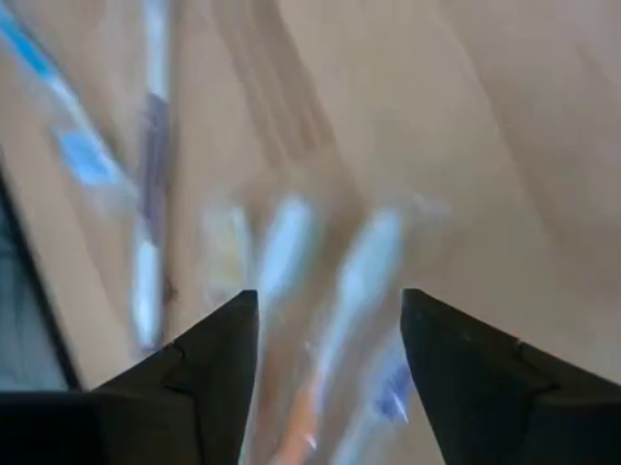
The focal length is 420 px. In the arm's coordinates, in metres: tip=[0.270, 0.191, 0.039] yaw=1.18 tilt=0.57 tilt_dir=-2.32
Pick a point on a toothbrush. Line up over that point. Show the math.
Toothbrush: at (370, 265)
Going straight down, the gripper lands at: (364, 281)
Error right in the image ≈ 0.001 m
Error up in the image ≈ 0.006 m
Image right, in the arm's axes = (cos(yaw), sin(yaw)) = (cos(1.18), sin(1.18)) = (0.381, 0.925)
Image up, in the arm's axes = (-sin(yaw), cos(yaw)) = (-0.925, 0.381)
Move = error right · image right + error up · image up = 0.001 · (0.381, 0.925) + 0.006 · (-0.925, 0.381) = (-0.005, 0.003) m
Goal = tip + move = (0.270, 0.191) + (-0.005, 0.003) = (0.265, 0.194) m
Distance to move = √((-0.005)² + 0.003²) = 0.006 m
Lined up already (within 0.02 m)? 0.006 < 0.02, so yes
